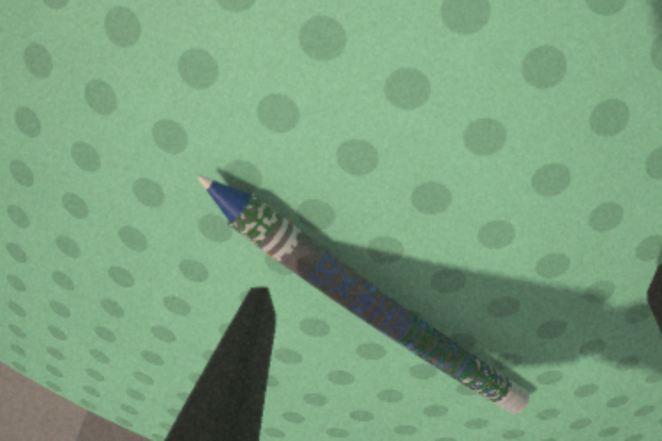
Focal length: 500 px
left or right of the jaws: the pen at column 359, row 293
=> left
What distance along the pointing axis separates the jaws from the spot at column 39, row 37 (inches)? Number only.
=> 1.1
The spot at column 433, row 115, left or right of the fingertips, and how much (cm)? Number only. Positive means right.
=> -1.0
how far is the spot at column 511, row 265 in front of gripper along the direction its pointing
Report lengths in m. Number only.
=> 0.018
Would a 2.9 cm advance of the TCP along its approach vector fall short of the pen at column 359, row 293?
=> No.
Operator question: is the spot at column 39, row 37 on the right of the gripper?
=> No.
